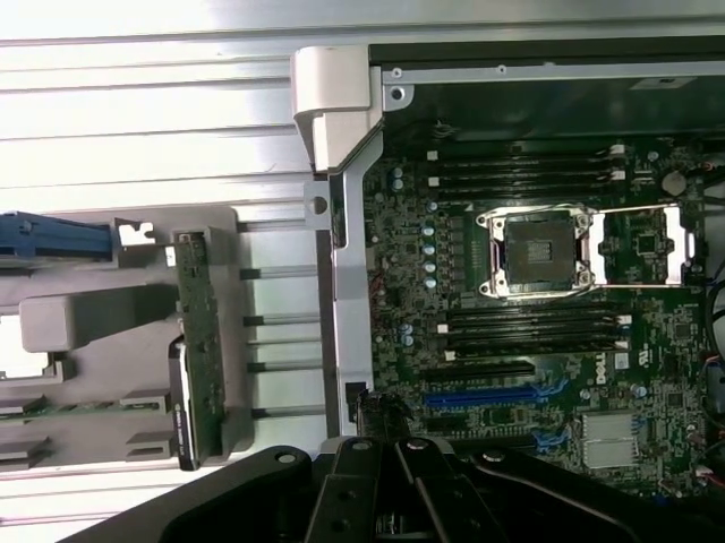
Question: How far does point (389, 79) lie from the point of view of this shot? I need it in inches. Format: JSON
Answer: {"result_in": 8.2}

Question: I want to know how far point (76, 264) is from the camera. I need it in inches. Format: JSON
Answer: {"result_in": 12.7}

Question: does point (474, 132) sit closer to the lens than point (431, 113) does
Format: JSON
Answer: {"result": false}

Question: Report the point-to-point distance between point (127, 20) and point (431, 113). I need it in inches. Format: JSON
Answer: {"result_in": 11.1}

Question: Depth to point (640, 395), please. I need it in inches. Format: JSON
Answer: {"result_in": 14.3}

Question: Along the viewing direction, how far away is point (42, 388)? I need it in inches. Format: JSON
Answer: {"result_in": 14.4}

